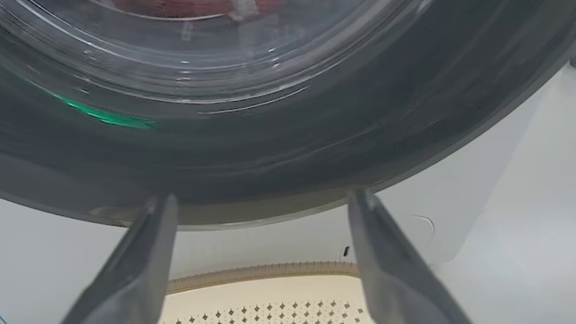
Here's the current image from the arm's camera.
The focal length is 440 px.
what depth is the surface at (30,309) at
[A] 393 mm [B] 559 mm [C] 276 mm [D] 194 mm
=> [A]
Give me the range from the camera to the surface at (229,253).
[A] 215 mm [B] 399 mm
=> [B]
How far from the surface at (480,149) is the surface at (79,275)?
[A] 540 mm [B] 362 mm [C] 807 mm [D] 1204 mm
=> [B]
Report the depth value at the surface at (480,149).
[A] 1487 mm [B] 385 mm [C] 757 mm [D] 2921 mm
=> [B]
Can you tell how far the surface at (79,275) is from the camera?
[A] 374 mm [B] 574 mm
=> [A]
How far is the surface at (326,278) away from the surface at (229,253)?
[A] 91 mm [B] 129 mm
=> [A]
Depth estimate for the surface at (245,248), please.
[A] 845 mm [B] 401 mm
=> [B]
